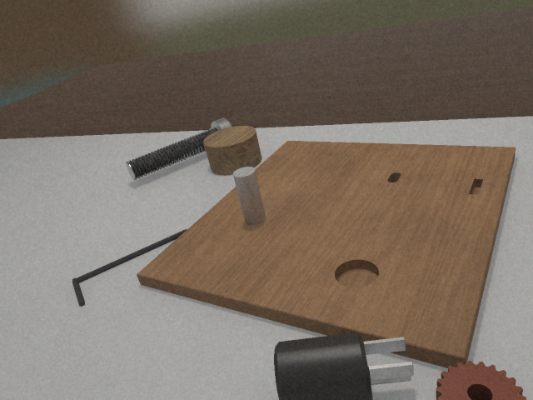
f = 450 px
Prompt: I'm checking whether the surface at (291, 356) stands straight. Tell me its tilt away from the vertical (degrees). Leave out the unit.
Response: 81

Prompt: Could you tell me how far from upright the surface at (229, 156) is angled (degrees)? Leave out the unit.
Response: 0

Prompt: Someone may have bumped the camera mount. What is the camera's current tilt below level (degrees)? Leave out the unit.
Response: 28

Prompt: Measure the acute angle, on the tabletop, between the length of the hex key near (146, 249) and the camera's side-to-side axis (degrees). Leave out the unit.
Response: 30

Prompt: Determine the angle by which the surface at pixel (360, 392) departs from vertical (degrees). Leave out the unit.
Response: 7

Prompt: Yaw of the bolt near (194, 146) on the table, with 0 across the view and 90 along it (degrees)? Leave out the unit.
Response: 33

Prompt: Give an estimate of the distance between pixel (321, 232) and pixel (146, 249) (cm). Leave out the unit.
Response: 13

